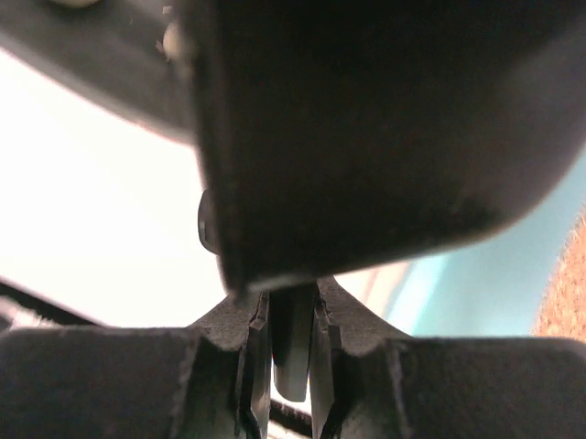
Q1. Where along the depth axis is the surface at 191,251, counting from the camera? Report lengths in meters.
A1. 0.271 m

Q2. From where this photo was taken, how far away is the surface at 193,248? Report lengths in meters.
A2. 0.270 m

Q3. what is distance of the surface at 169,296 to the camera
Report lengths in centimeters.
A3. 28.6 cm

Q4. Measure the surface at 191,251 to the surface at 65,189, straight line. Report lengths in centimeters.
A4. 9.6 cm

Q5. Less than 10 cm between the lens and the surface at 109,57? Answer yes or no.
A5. no

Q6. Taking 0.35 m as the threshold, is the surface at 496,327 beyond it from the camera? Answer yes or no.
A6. no

